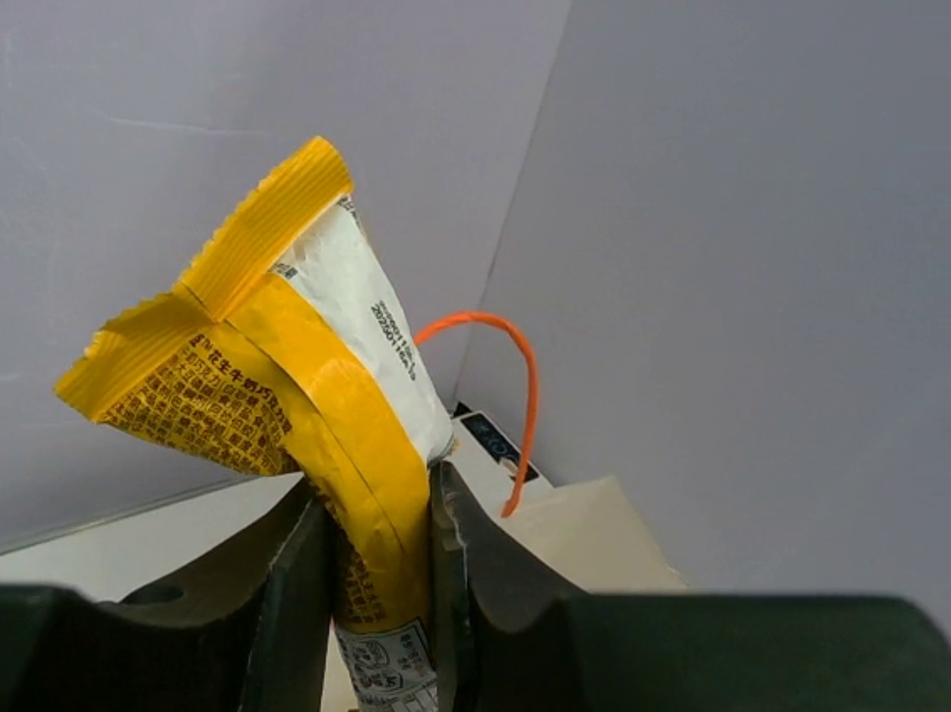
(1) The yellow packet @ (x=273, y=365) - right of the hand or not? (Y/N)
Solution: N.
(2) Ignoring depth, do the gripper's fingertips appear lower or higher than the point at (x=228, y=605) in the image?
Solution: Higher.
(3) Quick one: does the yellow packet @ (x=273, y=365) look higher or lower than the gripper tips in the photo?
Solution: Higher.
